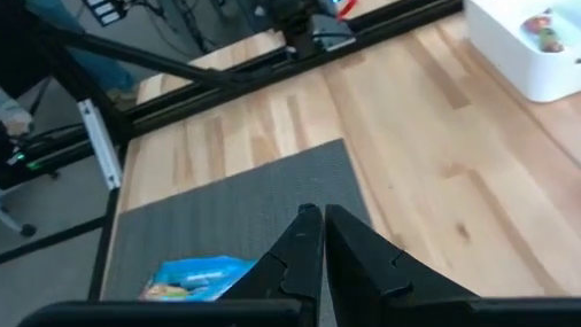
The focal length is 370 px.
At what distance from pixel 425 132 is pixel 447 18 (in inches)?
10.06

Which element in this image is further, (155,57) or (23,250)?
(23,250)

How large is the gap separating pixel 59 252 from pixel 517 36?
2.048m

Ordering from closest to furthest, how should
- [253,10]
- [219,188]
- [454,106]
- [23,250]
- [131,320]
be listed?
1. [131,320]
2. [454,106]
3. [219,188]
4. [23,250]
5. [253,10]

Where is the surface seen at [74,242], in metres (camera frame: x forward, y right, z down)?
(1.831, -1.058, 0.387)

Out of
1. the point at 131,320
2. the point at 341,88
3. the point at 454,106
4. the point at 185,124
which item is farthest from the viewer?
the point at 185,124

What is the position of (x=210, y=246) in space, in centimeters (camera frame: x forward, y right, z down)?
(48.0, -10.2, 10.5)

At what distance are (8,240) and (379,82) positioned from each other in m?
2.246

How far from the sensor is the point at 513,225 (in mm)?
374

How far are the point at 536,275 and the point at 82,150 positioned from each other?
28.67 inches

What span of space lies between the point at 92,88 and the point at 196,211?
0.283 meters

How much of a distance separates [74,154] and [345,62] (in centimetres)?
53.0

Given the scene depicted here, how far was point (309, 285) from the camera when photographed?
6.3 centimetres

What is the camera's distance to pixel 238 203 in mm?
510

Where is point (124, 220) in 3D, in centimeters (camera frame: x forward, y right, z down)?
(56.2, -24.8, 8.6)

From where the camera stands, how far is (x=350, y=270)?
0.255 ft

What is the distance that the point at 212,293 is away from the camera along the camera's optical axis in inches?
14.58

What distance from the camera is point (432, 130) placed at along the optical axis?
0.482 meters

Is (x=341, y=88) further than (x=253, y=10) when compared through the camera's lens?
No

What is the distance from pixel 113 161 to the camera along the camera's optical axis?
2.062ft

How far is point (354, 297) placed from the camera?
0.076m

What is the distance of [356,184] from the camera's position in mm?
468

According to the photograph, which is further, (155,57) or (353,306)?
(155,57)
